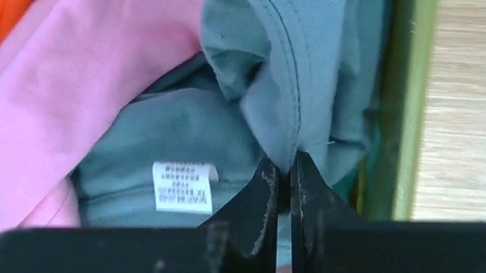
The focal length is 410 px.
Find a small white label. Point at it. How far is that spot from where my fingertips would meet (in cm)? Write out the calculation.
Where the fingertips would meet: at (288, 155), depth ~ 14.9 cm
Small white label: at (181, 182), depth ~ 16.6 cm
Forward = object depth - fingertip depth = 16.6 - 14.9 = 1.7 cm
Right of the fingertips ~ -4.3 cm
Down from the fingertips ~ 1.3 cm
Distance = sqrt(forward**2 + right**2 + down**2) = sqrt(1.7**2 + (-4.3)**2 + 1.3**2) = 4.8 cm
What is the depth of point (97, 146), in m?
0.172
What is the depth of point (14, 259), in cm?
3.2
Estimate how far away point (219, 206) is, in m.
0.166
